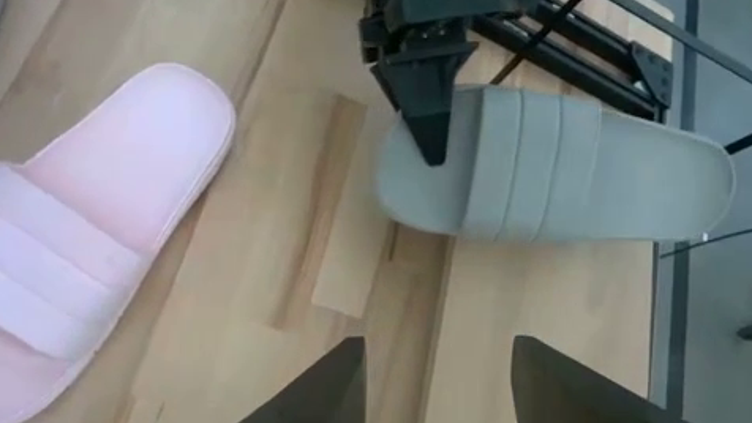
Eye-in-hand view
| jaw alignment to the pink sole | 180 mm left, 1 mm up. |
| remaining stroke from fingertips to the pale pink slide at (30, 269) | 158 mm. |
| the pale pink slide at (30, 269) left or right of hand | Left. |
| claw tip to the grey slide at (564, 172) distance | 246 mm. |
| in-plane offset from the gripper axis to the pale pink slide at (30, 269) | 209 mm left, 42 mm down. |
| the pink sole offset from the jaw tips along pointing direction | 224 mm. |
